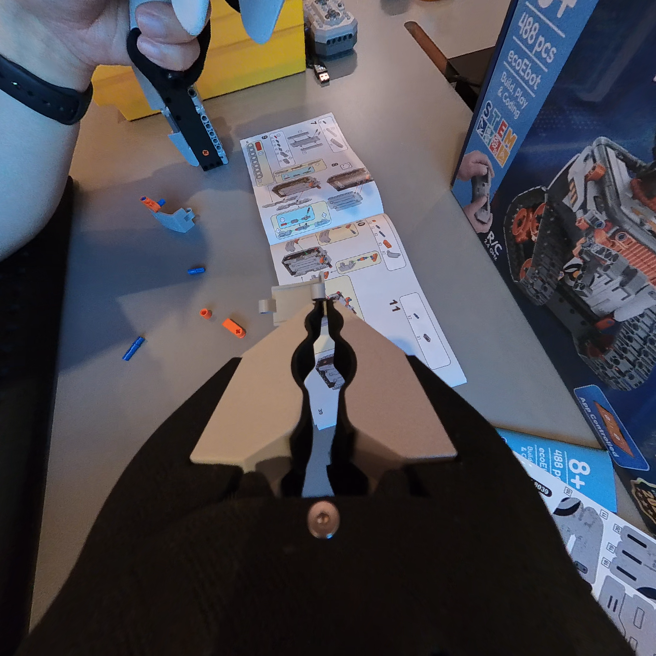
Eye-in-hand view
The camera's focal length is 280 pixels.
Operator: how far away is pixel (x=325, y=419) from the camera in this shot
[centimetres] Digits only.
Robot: 21.7
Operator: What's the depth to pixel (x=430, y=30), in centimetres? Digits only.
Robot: 41.3
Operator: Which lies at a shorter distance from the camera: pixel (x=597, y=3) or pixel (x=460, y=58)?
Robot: pixel (x=597, y=3)
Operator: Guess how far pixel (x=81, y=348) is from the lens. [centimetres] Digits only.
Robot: 26.1
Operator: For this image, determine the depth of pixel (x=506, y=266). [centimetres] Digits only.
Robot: 23.9
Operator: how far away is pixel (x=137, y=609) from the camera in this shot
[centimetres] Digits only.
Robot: 4.0
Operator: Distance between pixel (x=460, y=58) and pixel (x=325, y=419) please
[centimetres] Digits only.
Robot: 50.4
